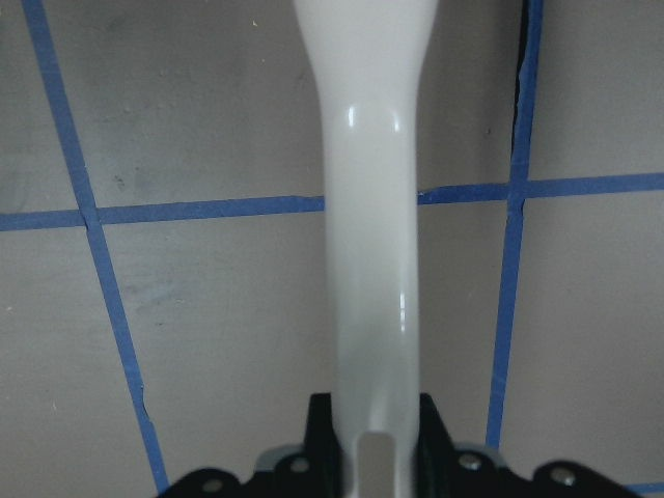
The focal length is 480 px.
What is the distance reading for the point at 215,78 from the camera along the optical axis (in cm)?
24.0

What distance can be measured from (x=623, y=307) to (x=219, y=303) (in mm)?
246

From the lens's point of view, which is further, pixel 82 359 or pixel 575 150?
pixel 82 359

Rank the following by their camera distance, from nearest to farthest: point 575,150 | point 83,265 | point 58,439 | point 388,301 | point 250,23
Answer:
point 388,301, point 250,23, point 575,150, point 83,265, point 58,439

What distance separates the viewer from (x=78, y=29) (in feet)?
0.755

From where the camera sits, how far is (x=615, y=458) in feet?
1.124

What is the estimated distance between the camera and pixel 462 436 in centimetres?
33.4

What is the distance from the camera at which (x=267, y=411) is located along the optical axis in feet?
1.061

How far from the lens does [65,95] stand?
24.2 cm

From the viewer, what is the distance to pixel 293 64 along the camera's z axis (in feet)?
0.778

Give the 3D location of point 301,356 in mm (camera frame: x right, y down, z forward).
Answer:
(-20, 67, 306)

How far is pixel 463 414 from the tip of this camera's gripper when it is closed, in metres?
0.190

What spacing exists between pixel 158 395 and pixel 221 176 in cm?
15.8

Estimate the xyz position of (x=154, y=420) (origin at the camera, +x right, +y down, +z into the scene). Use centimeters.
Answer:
(-12.2, 11.5, 32.6)

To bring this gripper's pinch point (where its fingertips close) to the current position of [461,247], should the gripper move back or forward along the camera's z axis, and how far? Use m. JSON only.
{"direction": "forward", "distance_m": 0.116}

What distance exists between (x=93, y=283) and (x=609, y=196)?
0.980 ft

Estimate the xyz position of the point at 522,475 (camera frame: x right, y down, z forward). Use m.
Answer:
(0.137, 0.163, 0.349)

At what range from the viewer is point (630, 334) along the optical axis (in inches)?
11.86

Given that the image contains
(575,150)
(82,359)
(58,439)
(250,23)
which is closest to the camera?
(250,23)

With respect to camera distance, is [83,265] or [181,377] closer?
[83,265]

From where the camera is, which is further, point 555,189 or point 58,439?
point 58,439

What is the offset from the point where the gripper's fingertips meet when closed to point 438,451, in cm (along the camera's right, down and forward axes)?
(1.4, -0.7, -3.9)

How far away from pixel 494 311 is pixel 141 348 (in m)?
0.220

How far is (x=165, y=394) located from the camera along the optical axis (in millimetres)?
317

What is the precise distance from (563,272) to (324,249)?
5.58 inches

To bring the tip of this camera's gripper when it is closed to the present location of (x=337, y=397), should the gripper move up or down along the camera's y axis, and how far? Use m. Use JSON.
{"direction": "up", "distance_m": 0.019}

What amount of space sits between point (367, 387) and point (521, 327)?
0.680 feet
